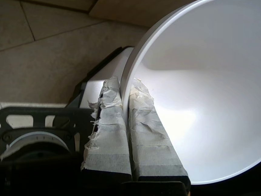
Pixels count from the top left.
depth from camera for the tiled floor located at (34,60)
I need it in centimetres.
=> 65.7 cm
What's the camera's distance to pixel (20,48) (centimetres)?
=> 63.5 cm
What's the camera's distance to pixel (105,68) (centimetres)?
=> 53.3 cm
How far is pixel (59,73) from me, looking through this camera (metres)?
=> 0.697 m
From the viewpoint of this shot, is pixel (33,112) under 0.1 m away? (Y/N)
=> N
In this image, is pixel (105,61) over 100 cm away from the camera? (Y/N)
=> N
